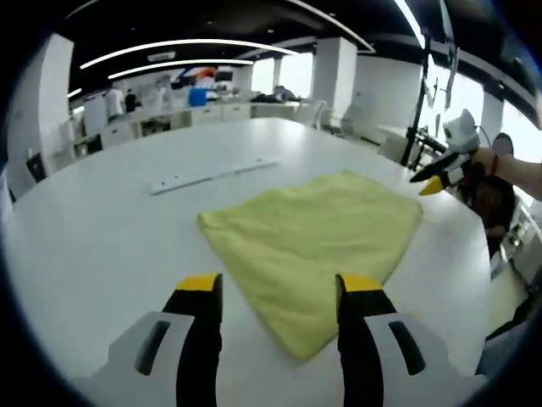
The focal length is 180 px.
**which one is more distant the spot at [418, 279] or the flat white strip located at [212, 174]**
the flat white strip located at [212, 174]

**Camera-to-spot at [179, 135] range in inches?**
24.8 inches

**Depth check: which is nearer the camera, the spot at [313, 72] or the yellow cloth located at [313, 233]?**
the yellow cloth located at [313, 233]

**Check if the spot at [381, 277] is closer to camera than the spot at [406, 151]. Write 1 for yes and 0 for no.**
1

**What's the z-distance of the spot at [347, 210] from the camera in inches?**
10.9 inches

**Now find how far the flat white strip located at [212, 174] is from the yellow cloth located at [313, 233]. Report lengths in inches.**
9.3 inches

